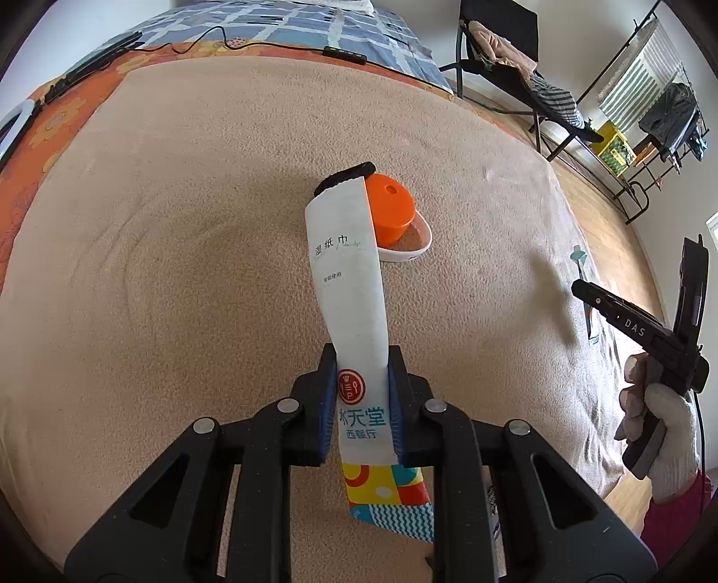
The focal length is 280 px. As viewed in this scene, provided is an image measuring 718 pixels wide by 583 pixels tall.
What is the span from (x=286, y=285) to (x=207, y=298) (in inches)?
1.69

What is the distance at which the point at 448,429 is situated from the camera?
0.07 metres

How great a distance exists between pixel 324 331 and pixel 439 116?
0.29 meters

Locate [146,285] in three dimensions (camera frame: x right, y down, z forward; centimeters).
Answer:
(-11.5, 0.1, 11.7)

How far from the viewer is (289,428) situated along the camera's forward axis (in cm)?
7.0

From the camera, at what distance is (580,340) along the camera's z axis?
220mm

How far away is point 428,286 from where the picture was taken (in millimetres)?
175

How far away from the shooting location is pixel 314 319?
5.59 inches

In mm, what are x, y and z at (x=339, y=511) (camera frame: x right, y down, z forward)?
(-10, 115, 104)

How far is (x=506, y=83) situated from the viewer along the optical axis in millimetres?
622

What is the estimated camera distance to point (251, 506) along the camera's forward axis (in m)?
0.04

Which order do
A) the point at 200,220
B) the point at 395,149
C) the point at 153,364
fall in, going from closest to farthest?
the point at 153,364 → the point at 200,220 → the point at 395,149

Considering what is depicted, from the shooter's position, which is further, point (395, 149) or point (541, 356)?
point (395, 149)

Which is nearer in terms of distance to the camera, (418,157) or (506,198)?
(418,157)

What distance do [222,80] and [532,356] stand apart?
38.4cm

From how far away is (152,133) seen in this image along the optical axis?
154 mm

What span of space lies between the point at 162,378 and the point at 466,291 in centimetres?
19.2

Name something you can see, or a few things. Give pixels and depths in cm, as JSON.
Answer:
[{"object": "bed", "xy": [180, 224], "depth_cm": 13.7}]
